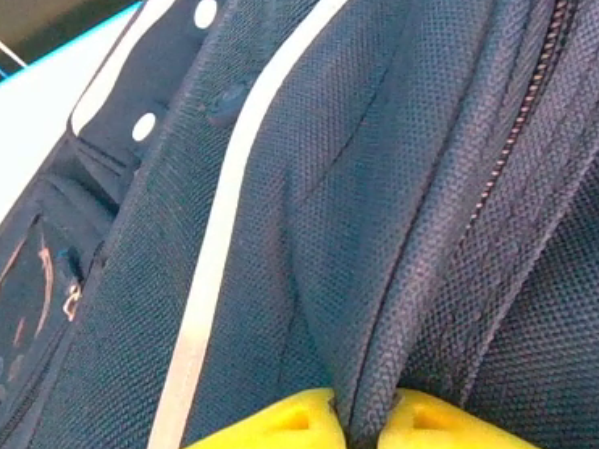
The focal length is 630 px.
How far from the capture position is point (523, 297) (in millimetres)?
82

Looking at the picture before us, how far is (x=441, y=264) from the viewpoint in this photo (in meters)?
0.075

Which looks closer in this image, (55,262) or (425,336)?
(425,336)

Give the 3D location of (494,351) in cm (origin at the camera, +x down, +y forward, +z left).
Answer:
(1.7, 8.3, -2.6)

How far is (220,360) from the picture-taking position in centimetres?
10.7

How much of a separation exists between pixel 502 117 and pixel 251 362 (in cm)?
5.5

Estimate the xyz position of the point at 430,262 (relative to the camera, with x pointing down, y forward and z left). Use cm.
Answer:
(0.5, 7.5, -1.6)

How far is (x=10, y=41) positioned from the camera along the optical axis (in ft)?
1.691

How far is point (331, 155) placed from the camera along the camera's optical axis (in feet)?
0.321

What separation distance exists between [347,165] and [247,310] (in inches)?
1.16

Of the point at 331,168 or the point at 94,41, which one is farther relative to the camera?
the point at 94,41

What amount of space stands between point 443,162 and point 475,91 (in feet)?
0.033

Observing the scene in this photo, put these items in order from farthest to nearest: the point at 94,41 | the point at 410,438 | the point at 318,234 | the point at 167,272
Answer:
the point at 94,41, the point at 167,272, the point at 318,234, the point at 410,438

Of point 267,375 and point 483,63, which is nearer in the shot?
point 483,63

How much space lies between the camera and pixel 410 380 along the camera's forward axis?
82 mm

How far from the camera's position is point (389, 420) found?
0.260 ft

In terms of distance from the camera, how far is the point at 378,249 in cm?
7.9

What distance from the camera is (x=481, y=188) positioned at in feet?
0.258

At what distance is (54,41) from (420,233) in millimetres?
525

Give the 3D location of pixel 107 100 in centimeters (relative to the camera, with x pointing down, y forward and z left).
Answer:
(-6.6, 34.1, 10.2)

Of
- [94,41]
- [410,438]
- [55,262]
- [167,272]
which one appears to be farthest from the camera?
[94,41]

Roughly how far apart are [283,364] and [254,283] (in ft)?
0.048

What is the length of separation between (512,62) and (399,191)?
0.022m
